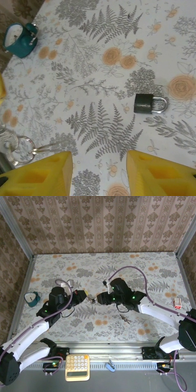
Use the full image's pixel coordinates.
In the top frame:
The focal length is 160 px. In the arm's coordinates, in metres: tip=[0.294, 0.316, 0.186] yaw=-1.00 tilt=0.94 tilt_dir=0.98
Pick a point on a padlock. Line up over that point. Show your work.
Padlock: at (150, 103)
Going straight down, the gripper lands at: (154, 160)
Offset right in the image ≈ 0.009 m (measured in the arm's xy plane; from this camera angle, the point appears left of the landing spot)
Offset up in the image ≈ 0.081 m
Image right, in the arm's axes = (cos(yaw), sin(yaw)) = (cos(-1.00), sin(-1.00)) = (0.540, -0.841)
Image up, in the arm's axes = (-sin(yaw), cos(yaw)) = (0.841, 0.540)
Move = offset right × image right + offset up × image up = 0.009 × (0.540, -0.841) + 0.081 × (0.841, 0.540) = (0.073, 0.036) m
Goal = tip + move = (0.294, 0.316) + (0.073, 0.036) = (0.367, 0.352) m
Length of the move = √(0.073² + 0.036²) = 0.081 m
Lined up before moving (within 0.02 m)? 0.081 ≥ 0.02, so no
